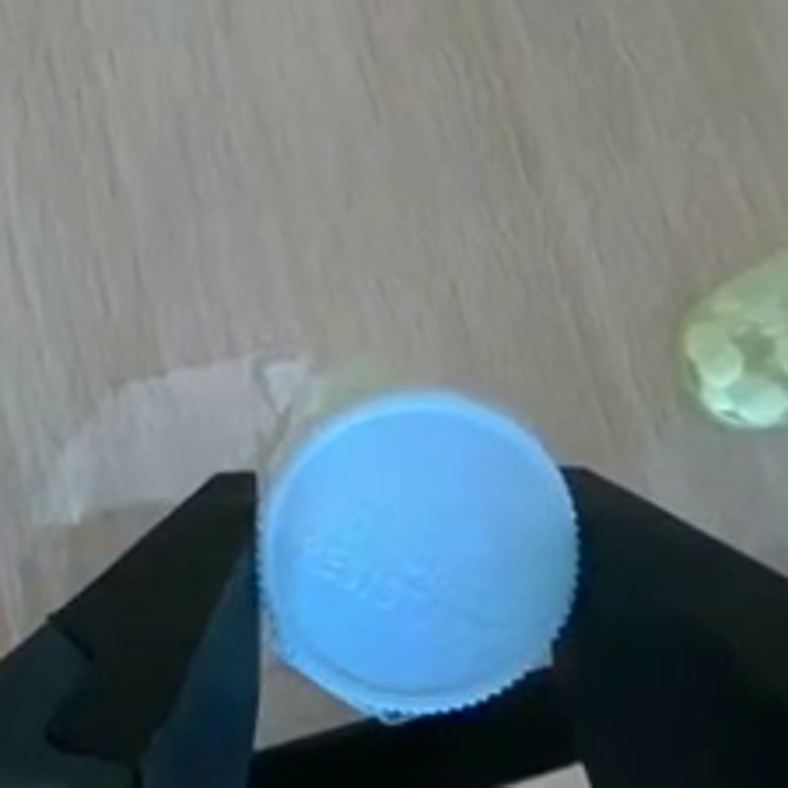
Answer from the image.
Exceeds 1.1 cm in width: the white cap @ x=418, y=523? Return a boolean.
true
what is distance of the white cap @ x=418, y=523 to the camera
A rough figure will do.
approx. 9 cm
